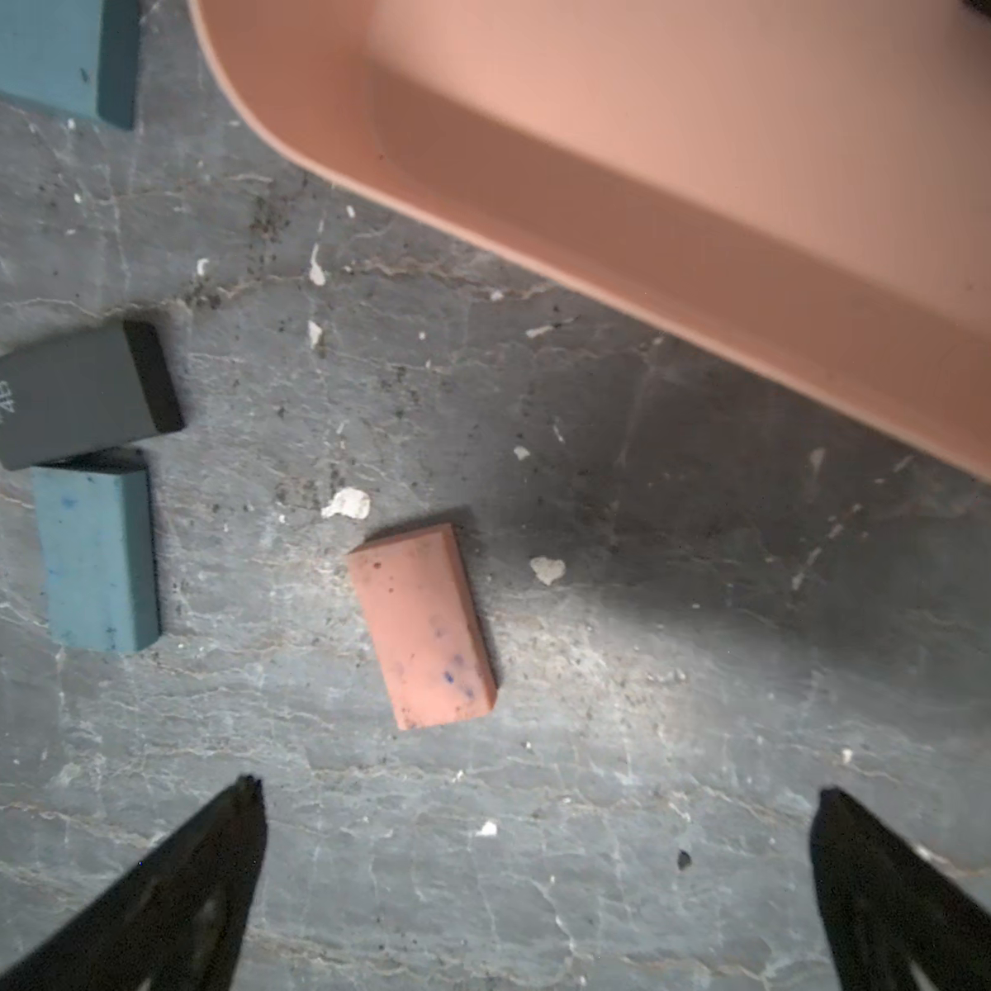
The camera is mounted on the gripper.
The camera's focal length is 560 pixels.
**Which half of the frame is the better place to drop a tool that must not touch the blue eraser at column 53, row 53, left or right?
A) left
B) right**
B

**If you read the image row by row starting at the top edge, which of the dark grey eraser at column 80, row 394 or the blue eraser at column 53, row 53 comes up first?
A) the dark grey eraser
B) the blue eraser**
B

